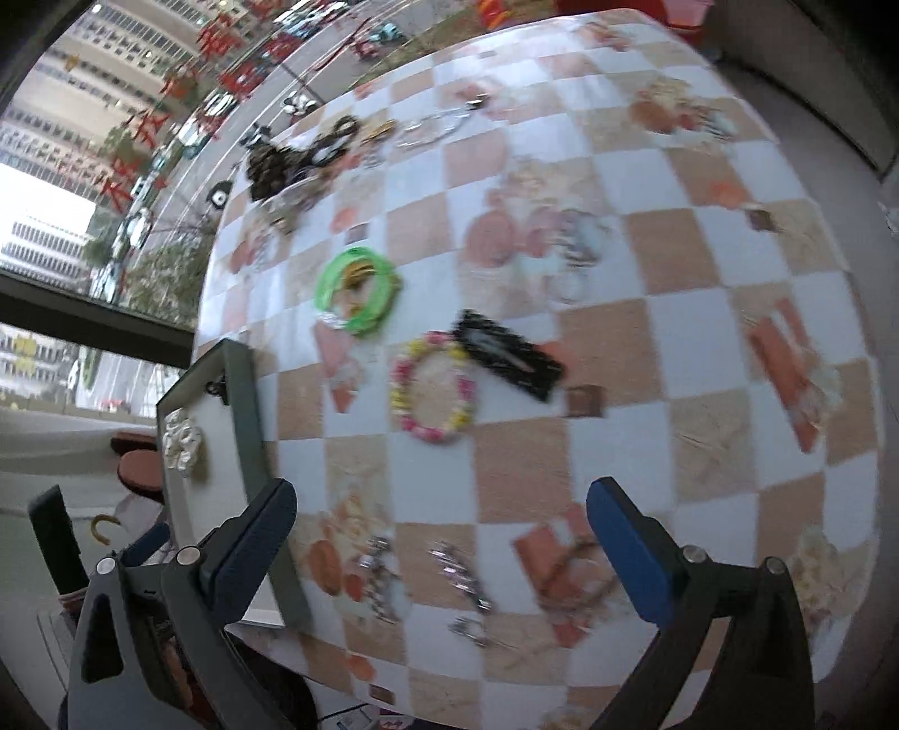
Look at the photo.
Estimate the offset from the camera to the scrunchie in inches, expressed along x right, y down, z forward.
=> (-12.4, 2.8, 13.1)
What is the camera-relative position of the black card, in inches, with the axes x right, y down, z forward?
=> (1.7, -0.7, 8.6)
